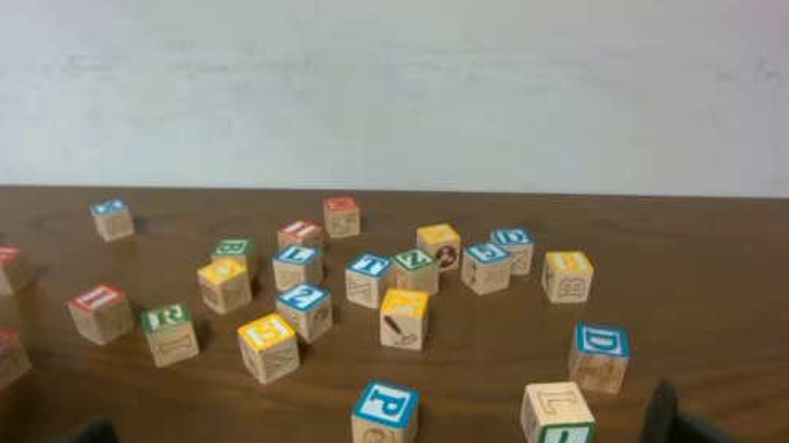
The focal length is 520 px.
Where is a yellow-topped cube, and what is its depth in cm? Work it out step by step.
Position in the image: (223, 276)
Edge pixels: (219, 260), (230, 310)
Apparent size = √((230 - 219)² + (310 - 260)²) = 51 px
True size ≈ 4.1 cm
Distance from the camera = focal length · true size / apparent size = 520 · 4.1 / 51 = 41.8 cm
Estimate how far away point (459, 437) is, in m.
0.31
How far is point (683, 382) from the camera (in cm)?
34.3
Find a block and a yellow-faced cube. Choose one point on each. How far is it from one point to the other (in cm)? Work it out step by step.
Block: pixel (384, 418), depth ≈ 28.3 cm
Yellow-faced cube: pixel (568, 270), depth ≈ 40.8 cm
Offset across the image ≈ 16.7 cm
Depth offset = 40.8 - 28.3 = 12.5 cm
Distance = √(offset across the image² + depth offset²) = √(16.7² + 12.5²) = 20.9 cm
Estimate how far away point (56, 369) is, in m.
0.37
